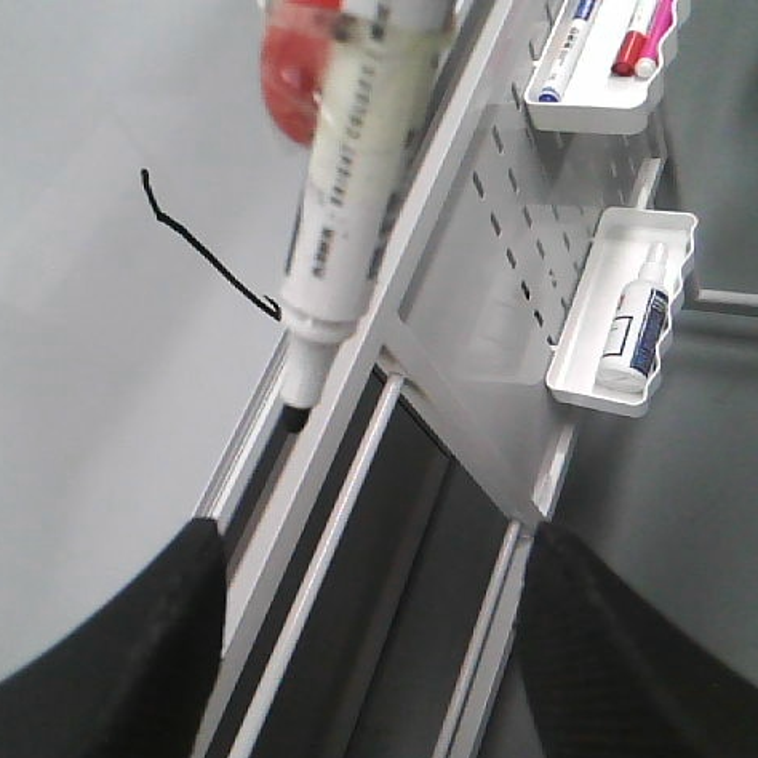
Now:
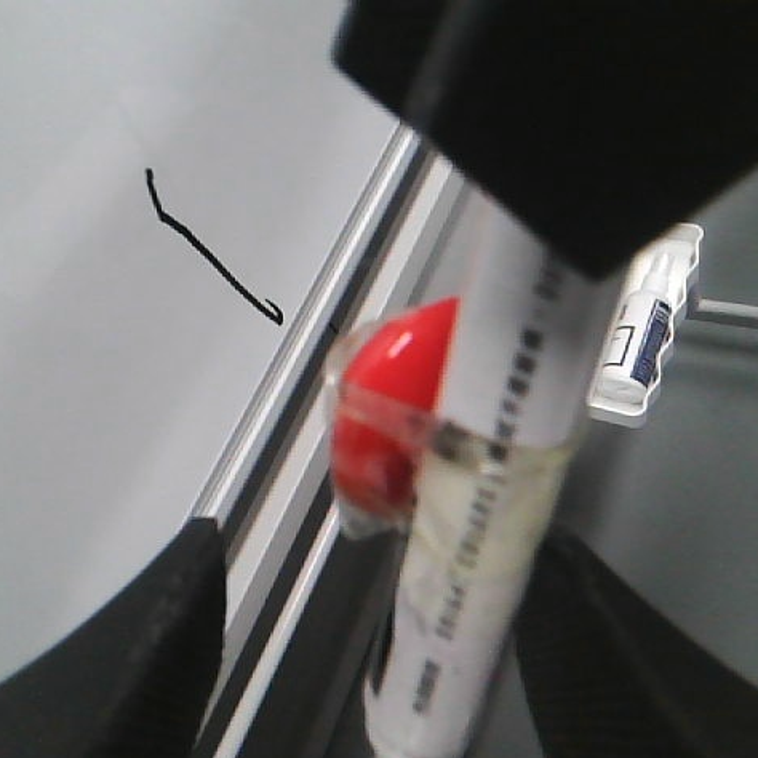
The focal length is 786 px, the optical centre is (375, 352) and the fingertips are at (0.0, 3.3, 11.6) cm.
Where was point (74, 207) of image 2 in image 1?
[74, 211]
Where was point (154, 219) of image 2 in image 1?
[152, 219]
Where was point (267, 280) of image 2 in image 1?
[265, 276]
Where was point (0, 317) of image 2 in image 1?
[7, 324]
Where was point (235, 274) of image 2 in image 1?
[234, 272]
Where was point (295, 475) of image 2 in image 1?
[293, 482]
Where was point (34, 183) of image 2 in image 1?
[36, 190]
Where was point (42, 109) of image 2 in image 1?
[40, 118]
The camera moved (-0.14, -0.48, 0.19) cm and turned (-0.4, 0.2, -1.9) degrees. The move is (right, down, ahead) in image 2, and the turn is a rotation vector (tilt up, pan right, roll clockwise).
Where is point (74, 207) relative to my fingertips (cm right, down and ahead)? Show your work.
Match in image 1: (74, 211)
Lens distortion: small, but the point shifts too little to triangulate reliably
Depth ≈ 25.4 cm
Right of the camera ≈ -9.6 cm
Down from the camera ≈ -4.6 cm
From the fingertips = (right, down, depth) − fingertips = (-9.6, -4.6, 25.4) − (0.0, 3.3, 11.6) = (-9.6, -7.9, 13.8) cm
Would the fingertips close on that exact spot? no
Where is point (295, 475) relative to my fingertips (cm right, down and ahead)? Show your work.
Match in image 1: (293, 482)
Lens distortion: small
Corrected for the turn = (293, 482) rotated by (0.4, -0.2, 1.9) degrees = (286, 474)
Parallax in x = 286 − 295 = -9 px, too small to triangulate
Depth ≈ 37.8 cm
Right of the camera = (x − centre x) × depth ÷ focal length = (295 − 375) × 37.8 ÷ 786 = -3.8 cm
Down from the camera = (y − centre y) × depth ÷ focal length = (475 − 352) × 37.8 ÷ 786 = 5.9 cm
From the fingertips = (right, down, depth) − fingertips = (-3.8, 5.9, 37.8) − (0.0, 3.3, 11.6) = (-3.8, 2.6, 26.2) cm
Would the fingertips close on that exact spot? no
